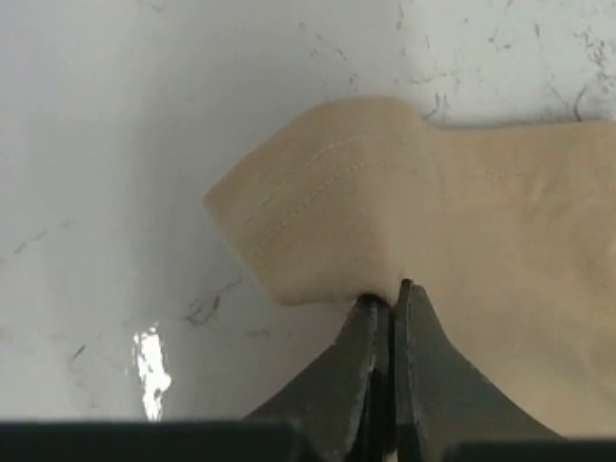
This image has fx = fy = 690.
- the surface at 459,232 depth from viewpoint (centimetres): 21.7
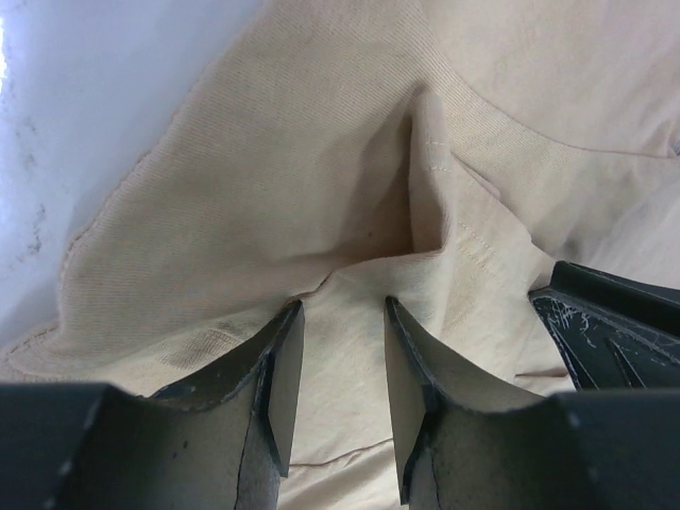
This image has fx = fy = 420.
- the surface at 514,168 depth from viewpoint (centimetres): 17.2
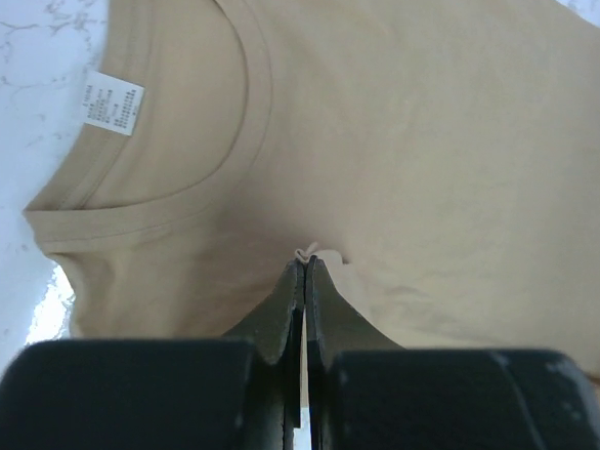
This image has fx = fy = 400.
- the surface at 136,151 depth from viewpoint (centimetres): 25.6
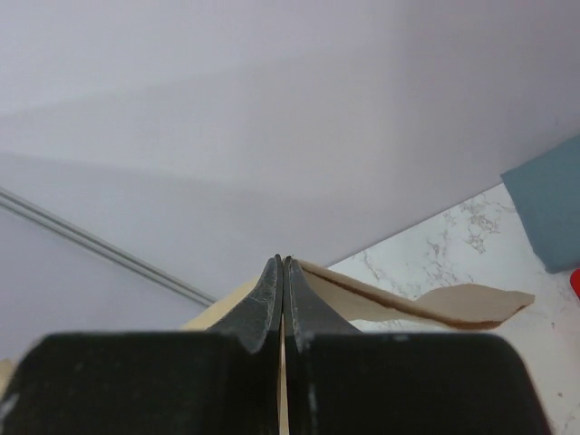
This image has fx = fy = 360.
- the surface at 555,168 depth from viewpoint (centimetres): 59.6
